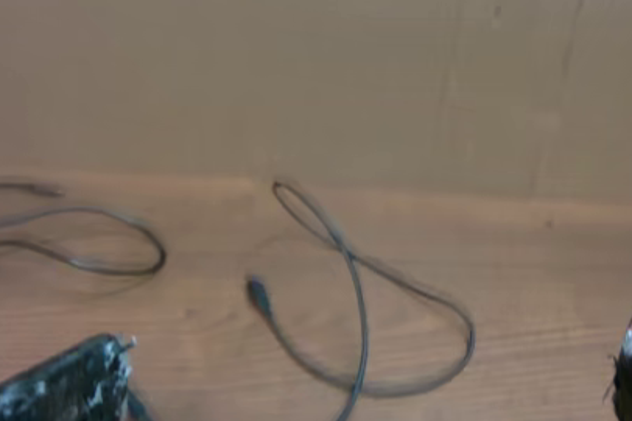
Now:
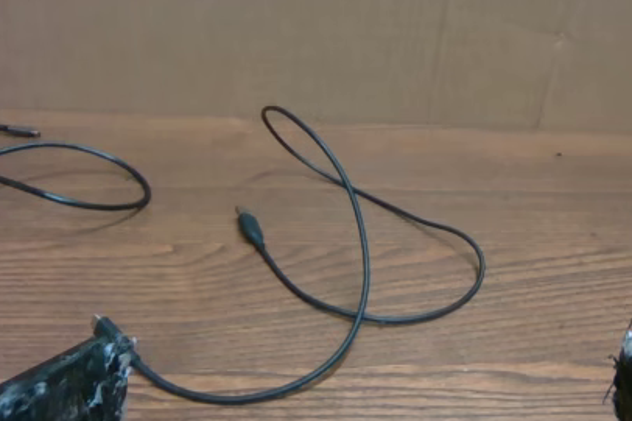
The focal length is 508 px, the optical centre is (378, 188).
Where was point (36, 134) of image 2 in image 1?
[60, 194]
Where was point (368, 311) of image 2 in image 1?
[365, 380]
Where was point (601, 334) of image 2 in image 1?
[582, 411]
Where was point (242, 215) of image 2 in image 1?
[251, 282]
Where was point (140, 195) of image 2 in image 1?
[157, 260]
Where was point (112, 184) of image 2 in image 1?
[131, 249]
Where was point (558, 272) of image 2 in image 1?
[544, 346]
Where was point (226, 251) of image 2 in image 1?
[236, 318]
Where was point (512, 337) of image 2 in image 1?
[498, 412]
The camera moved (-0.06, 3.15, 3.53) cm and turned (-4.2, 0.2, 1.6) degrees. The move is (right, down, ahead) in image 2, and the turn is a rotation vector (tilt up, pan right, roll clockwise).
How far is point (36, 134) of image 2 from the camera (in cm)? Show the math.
Match in image 1: (60, 194)
Lens distortion: small
Corrected for the turn = (60, 194) rotated by (4.2, -0.2, -1.6) degrees = (57, 166)
Parallax in y = 166 - 134 = 32 px
Pixels from centre = 166 - 188 = -22 px
Depth = (focal length · move down - pixels from centre · move ahead) / parallax = (508 · 3.15 - (-22) · 3.53) / 32 = (1600.2 - (-77.66)) / 32 = 1677.86 / 32 = 52.4 cm
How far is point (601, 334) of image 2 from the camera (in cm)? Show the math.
Match in image 1: (582, 411)
Lens distortion: small
Corrected for the turn = (582, 411) rotated by (4.2, -0.2, -1.6) degrees = (580, 362)
Parallax in y = 362 - 334 = 28 px
Pixels from centre = 362 - 188 = 174 px
Depth = (focal length · move down - pixels from centre · move ahead) / parallax = (508 · 3.15 - 174 · 3.53) / 28 = (1600.2 - 614.22) / 28 = 985.98 / 28 = 35.2 cm
